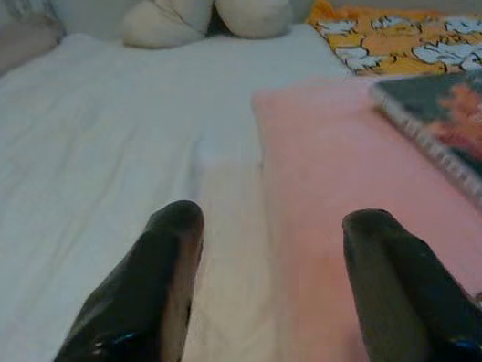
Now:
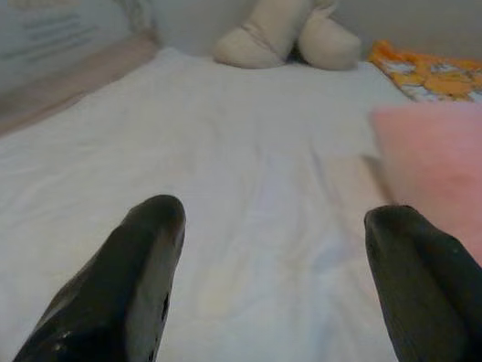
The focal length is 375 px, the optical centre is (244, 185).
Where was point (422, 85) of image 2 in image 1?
[360, 46]
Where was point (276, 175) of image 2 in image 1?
[116, 212]
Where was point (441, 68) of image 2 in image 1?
[385, 21]
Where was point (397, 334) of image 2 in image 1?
on the gripper
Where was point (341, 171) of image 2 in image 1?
[212, 192]
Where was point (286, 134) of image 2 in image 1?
[162, 139]
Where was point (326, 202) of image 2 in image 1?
hidden
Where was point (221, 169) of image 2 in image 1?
[44, 210]
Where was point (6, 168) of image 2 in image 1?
out of view
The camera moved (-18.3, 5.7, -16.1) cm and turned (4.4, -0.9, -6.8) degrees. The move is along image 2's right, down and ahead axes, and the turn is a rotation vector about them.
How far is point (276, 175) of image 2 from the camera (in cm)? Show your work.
Same point in image 1: (116, 212)
Lens distortion: small
Corrected for the turn = (116, 212) rotated by (-4.4, 0.9, 6.8) degrees = (118, 226)
Shift in x = 118 − 276 = -158 px
Pixels from centre = 118 − 244 = -126 px
Depth = (focal length × move right − pixels from centre × move ahead) ÷ shift = (375 × (-18.3) − (-126) × (-16.1)) ÷ (-158) = (-6862.5 − 2028.6) ÷ (-158) = -8891.1 ÷ (-158) = 56.3 cm
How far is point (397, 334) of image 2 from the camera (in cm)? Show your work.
Same point in image 1: it moves with the camera, so can't triangulate
Depth ≈ 8.3 cm
